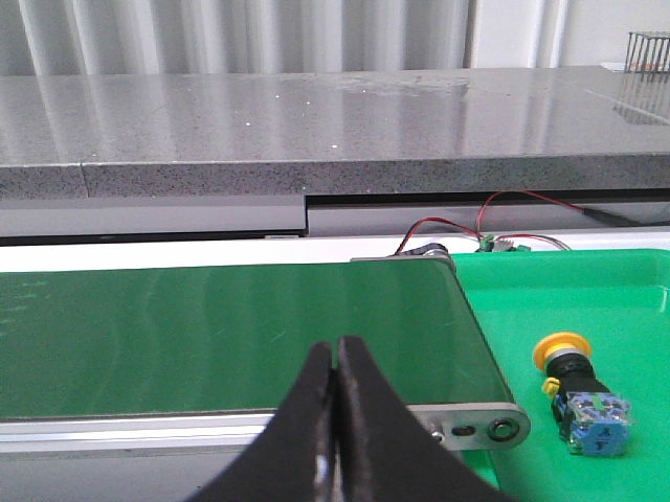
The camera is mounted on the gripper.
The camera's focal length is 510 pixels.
<question>how far left-right is the green tray seen at (x=629, y=302) relative to the hand
Tell me briefly.</question>
<answer>Looks like 0.255 metres to the right.</answer>
<question>Should the hand be moved left or right to match up with the button seen at (x=582, y=392)? Tell me briefly.</question>
<answer>Pretty sure it's right.</answer>
<question>Right or left: which way to slide the gripper toward the green conveyor belt seen at (x=230, y=336)? Tell me briefly.</question>
<answer>Left, as far as I can tell.</answer>
<question>How much more must the gripper move forward for its fingers to be level with the button seen at (x=582, y=392)? Tell me briefly.</question>
<answer>About 0.167 metres.</answer>
<question>How far forward is the green tray seen at (x=629, y=302), measured from the fingertips along where the gripper points? Tell me briefly.</question>
<answer>Around 0.309 metres to go.</answer>
